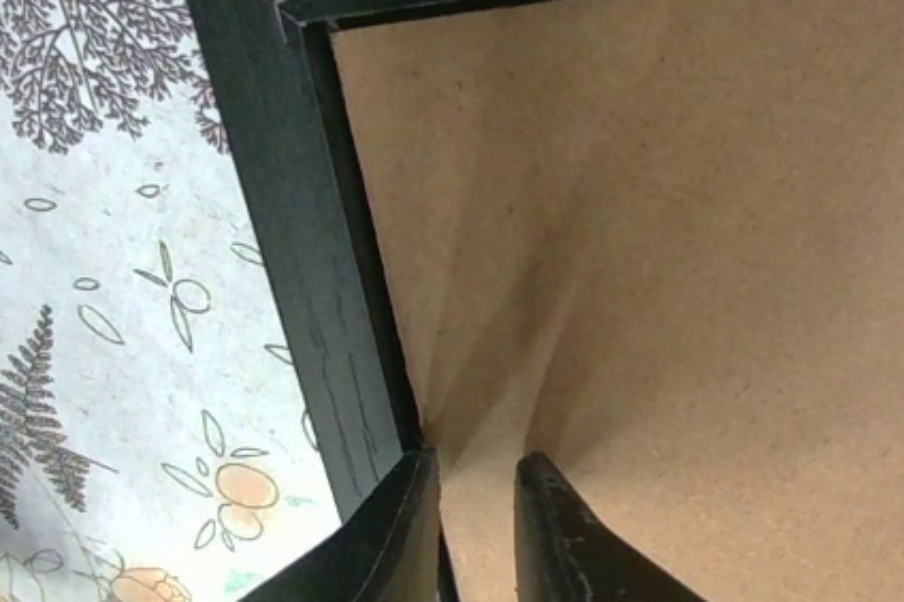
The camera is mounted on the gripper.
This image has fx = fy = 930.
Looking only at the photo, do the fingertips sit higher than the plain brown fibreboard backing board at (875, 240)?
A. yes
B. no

B

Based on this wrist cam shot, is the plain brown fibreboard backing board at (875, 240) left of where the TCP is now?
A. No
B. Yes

A

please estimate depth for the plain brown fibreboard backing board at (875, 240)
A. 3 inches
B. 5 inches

B

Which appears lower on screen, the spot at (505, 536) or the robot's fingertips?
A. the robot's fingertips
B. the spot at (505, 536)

B

